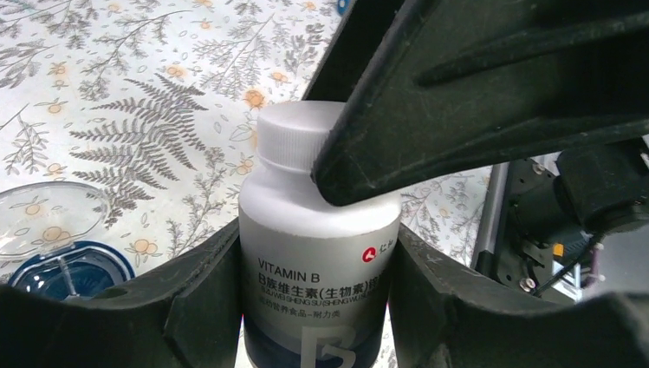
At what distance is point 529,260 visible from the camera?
0.405 metres

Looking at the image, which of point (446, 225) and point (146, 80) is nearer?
point (146, 80)

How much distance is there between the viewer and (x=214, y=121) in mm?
354

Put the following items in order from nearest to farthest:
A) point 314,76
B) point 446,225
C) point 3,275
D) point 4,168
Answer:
point 314,76, point 3,275, point 4,168, point 446,225

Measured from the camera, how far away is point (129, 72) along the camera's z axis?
0.345 metres

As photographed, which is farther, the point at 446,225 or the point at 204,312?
the point at 446,225

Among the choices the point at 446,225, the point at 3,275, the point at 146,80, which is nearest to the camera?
the point at 3,275

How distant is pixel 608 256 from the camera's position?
472 millimetres

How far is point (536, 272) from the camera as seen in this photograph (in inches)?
15.80

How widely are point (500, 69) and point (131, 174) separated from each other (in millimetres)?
296

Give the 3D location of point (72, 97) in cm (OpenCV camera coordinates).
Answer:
(-21.6, -7.4, 31.3)

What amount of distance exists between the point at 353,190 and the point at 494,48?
0.044 metres

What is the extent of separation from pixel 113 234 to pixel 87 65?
0.166 m

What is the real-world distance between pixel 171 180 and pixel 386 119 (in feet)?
0.887

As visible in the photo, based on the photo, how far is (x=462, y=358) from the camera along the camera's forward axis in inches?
2.58

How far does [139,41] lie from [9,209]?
195 mm

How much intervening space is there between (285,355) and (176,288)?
1.85 inches

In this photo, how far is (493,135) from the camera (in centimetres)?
8.9

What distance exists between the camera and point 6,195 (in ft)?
0.860

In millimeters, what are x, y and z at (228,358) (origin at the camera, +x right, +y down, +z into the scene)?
(-29, 52, 112)

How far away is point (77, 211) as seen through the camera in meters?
0.275

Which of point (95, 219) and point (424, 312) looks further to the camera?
point (95, 219)

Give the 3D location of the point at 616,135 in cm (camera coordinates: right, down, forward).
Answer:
(6.5, -1.1, 8.2)
